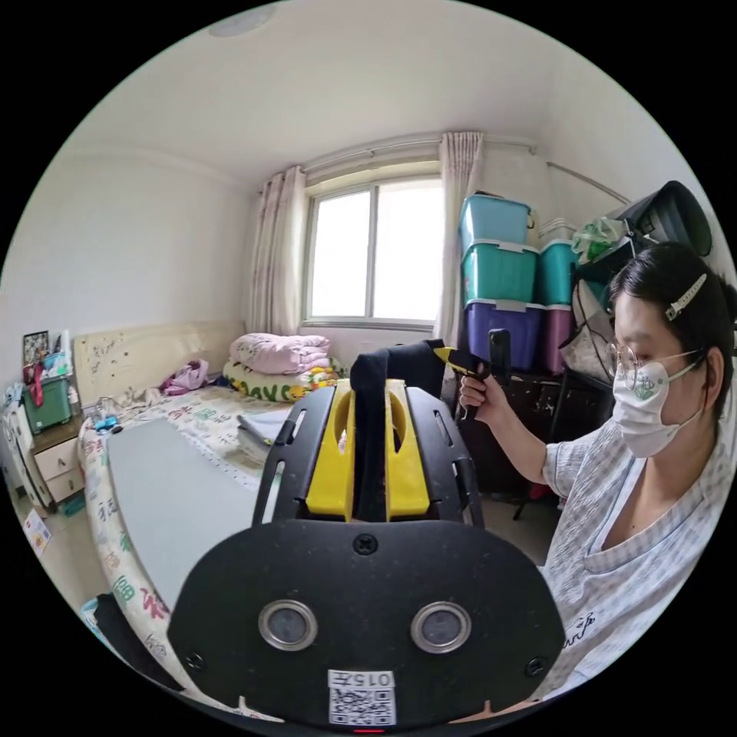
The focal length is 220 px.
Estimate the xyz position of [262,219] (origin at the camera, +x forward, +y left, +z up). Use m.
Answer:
(1.895, 1.236, 1.785)

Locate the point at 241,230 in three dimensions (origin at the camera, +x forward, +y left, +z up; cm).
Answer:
(203.8, 161.8, 180.6)

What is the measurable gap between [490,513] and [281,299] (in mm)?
2546

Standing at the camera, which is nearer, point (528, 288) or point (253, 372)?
point (528, 288)

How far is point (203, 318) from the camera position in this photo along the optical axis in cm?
189.2

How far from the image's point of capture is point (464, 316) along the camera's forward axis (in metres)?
1.383

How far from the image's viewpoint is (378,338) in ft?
6.174

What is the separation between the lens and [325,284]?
219.2cm

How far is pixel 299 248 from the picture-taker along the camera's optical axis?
1992 millimetres

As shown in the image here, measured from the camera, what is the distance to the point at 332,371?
183.7cm

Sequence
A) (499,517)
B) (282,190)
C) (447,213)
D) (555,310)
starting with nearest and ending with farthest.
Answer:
(555,310), (499,517), (447,213), (282,190)

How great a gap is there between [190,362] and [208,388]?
378mm

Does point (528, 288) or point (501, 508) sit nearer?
point (528, 288)

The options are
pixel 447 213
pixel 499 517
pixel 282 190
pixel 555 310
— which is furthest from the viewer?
pixel 282 190

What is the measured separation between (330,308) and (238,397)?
4.275 feet

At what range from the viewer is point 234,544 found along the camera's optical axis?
0.041 m

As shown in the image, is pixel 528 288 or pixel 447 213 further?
pixel 447 213

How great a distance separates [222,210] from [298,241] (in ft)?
3.640

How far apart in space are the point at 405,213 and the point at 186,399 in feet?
8.269

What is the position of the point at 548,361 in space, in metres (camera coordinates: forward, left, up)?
(0.924, -0.956, 0.076)

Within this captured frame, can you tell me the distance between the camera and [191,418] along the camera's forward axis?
1.066m

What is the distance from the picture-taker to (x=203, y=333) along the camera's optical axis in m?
1.882

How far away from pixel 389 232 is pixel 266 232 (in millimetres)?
1339
